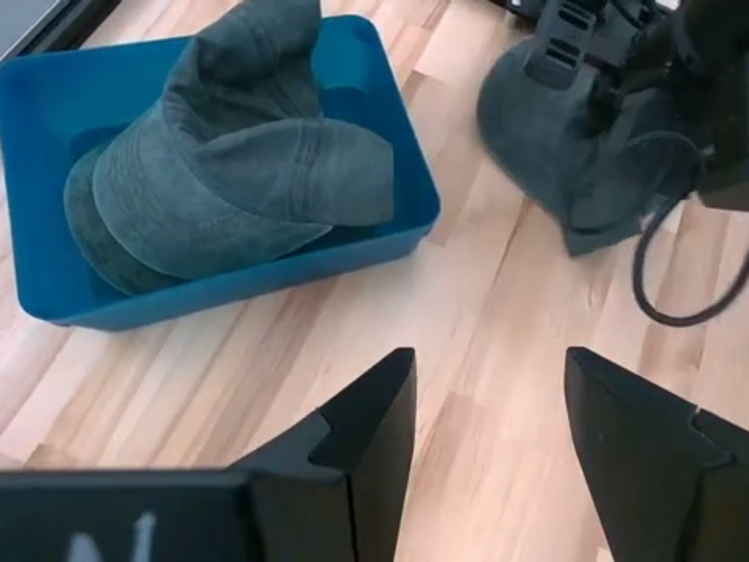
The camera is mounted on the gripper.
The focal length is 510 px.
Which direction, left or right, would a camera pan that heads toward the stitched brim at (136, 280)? left
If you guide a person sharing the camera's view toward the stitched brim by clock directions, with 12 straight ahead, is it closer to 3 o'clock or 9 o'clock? 9 o'clock
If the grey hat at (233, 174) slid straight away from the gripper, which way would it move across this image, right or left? left
